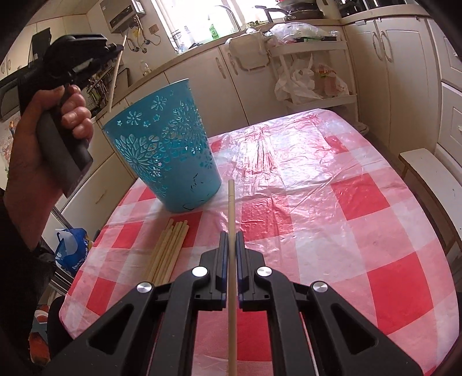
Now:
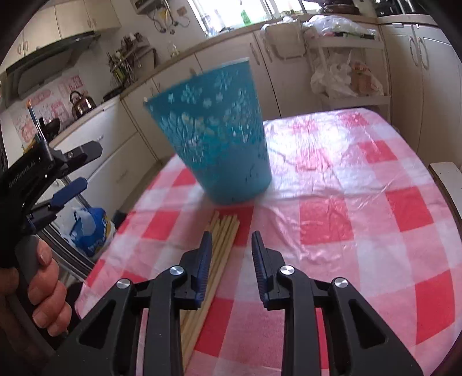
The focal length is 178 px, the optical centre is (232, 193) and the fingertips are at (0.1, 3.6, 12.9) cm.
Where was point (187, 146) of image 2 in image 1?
[137, 162]
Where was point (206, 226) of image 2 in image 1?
[161, 232]
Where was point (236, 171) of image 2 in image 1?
[181, 181]
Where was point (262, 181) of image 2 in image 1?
[209, 188]
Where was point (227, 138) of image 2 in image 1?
[167, 151]
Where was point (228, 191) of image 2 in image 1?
[178, 199]
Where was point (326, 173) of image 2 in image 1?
[271, 173]
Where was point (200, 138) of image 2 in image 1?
[145, 154]
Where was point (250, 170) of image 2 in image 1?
[194, 179]
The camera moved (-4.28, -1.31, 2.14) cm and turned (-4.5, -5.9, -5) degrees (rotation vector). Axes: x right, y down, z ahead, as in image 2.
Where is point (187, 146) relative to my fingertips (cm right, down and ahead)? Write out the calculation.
In image 1: (137, 162)
Lens distortion: too large to triangulate
Estimated depth ≈ 17.2 cm
Right of the camera ≈ -4.5 cm
Down from the camera ≈ -4.7 cm
Offset = (right, down, depth) − fingertips = (-4.5, -4.7, 17.2) − (0.1, 3.6, 12.9) = (-4.6, -8.3, 4.3) cm
Between the fingers? no
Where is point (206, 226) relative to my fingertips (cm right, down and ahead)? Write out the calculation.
In image 1: (161, 232)
Lens distortion: too large to triangulate
Estimated depth ≈ 21.5 cm
Right of the camera = (x − centre x) × depth ÷ focal length = (206 − 232) × 21.5 ÷ 178 = -3.1 cm
Down from the camera = (y − centre y) × depth ÷ focal length = (226 − 193) × 21.5 ÷ 178 = 4.0 cm
Offset = (right, down, depth) − fingertips = (-3.1, 4.0, 21.5) − (0.1, 3.6, 12.9) = (-3.2, 0.4, 8.6) cm
Between the fingers? no
